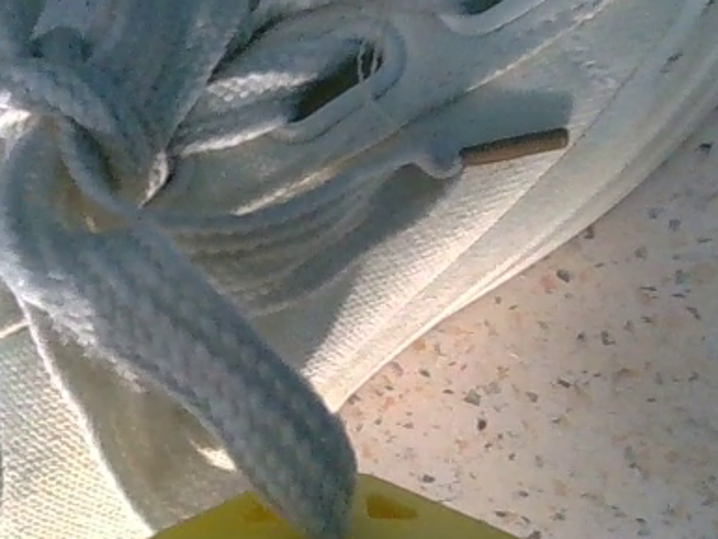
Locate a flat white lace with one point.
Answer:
(168,327)

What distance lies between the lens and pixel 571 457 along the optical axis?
0.493 feet

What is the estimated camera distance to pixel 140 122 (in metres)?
0.096

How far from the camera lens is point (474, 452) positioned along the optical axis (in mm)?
156

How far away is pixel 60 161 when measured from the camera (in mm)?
85

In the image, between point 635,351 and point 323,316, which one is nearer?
point 323,316

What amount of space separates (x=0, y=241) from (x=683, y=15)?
103mm

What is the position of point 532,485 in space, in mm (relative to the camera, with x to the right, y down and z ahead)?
(35, 44, 152)

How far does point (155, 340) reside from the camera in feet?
0.246

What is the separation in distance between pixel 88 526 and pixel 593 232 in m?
0.109

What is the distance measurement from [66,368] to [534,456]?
0.325ft

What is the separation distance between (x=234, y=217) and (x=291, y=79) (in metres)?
0.022

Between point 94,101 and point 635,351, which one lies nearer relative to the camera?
point 94,101

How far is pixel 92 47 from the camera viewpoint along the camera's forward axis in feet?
0.322

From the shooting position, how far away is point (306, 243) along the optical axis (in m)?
0.113

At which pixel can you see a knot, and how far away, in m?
(66,133), 0.087 m

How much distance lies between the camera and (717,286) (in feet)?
0.472

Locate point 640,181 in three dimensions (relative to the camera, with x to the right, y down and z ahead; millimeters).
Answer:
(55, -17, 144)

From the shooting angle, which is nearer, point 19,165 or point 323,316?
point 19,165
